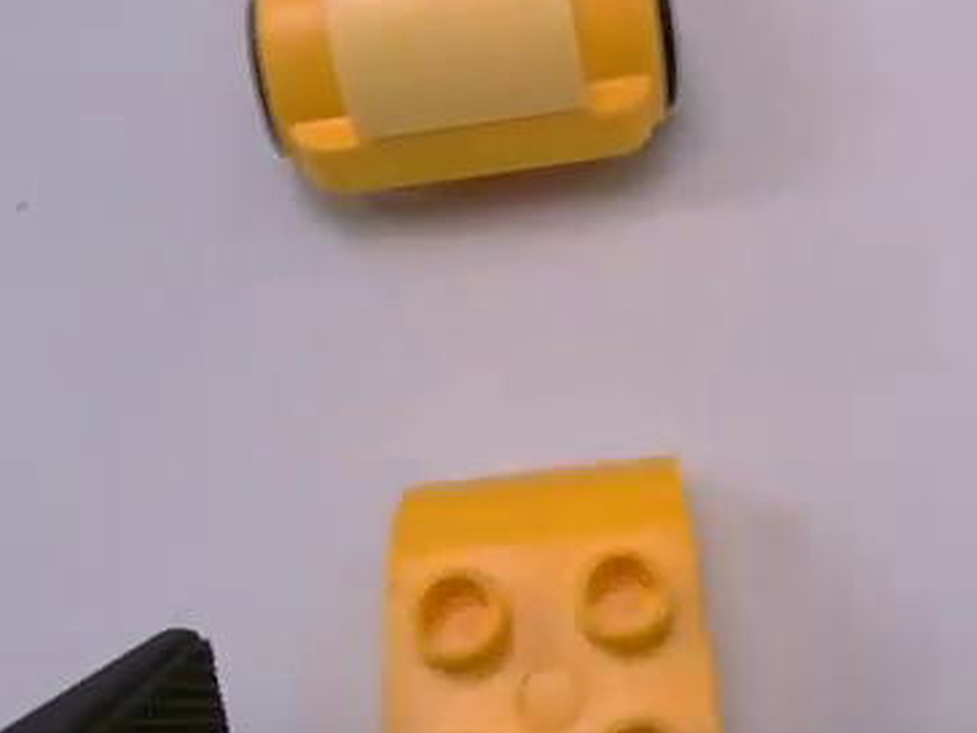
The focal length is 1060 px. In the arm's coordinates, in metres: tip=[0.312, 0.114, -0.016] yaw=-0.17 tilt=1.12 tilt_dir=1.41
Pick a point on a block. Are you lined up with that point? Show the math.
Block: at (554, 691)
Spot straight below the gripper: (650, 694)
Gap right in the image ≈ -0.009 m
Gap up in the image ≈ 0.000 m
Image right, in the arm's axes = (cos(yaw), sin(yaw)) = (cos(-0.17), sin(-0.17)) = (0.986, -0.169)
Image up, in the arm's axes = (-sin(yaw), cos(yaw)) = (0.169, 0.986)
Move = gap right × image right + gap up × image up = -0.009 × (0.986, -0.169) + 0.000 × (0.169, 0.986) = (-0.009, 0.002) m
Target = tip + move = (0.312, 0.114) + (-0.009, 0.002) = (0.303, 0.116) m
Length of the move = √((-0.009)² + 0.002²) = 0.009 m
Lined up (within 0.02 m)? 0.009 < 0.02, so yes
